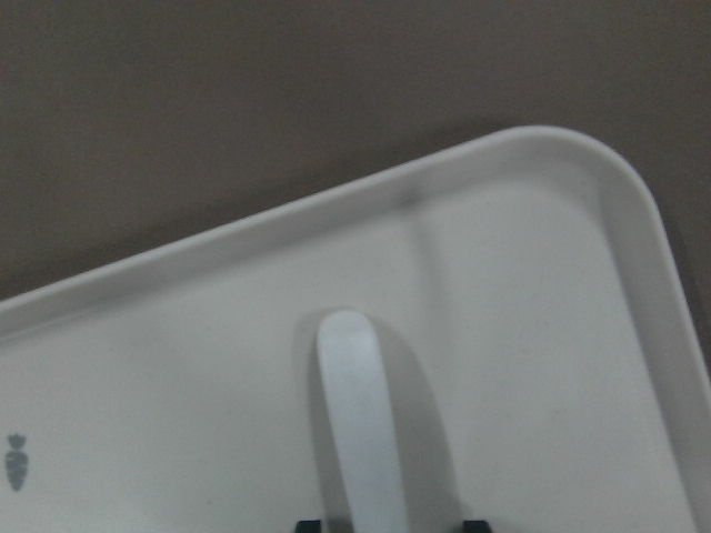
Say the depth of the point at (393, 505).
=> roughly 15.2cm
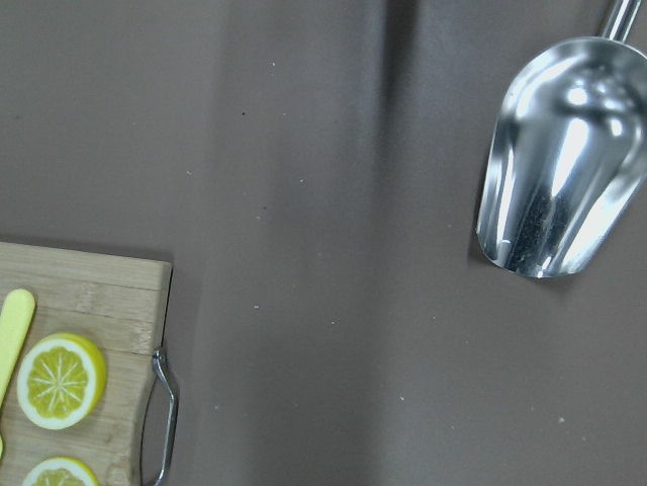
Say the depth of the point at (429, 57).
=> roughly 33.6cm
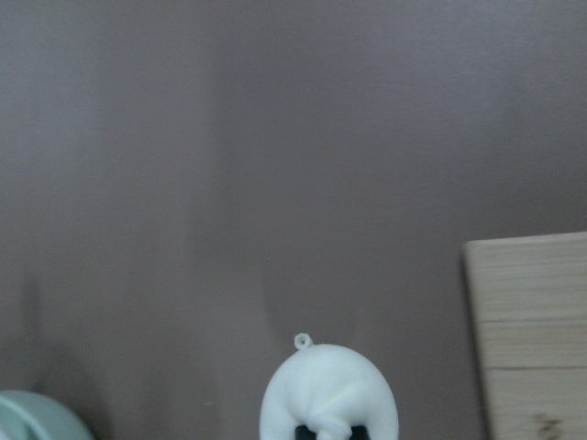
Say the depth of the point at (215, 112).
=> roughly 28.7cm
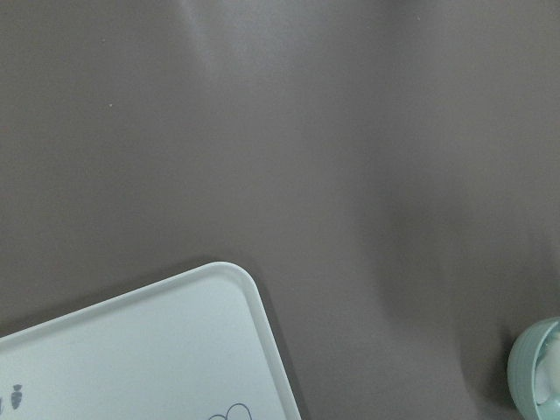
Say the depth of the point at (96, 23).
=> roughly 34.8cm
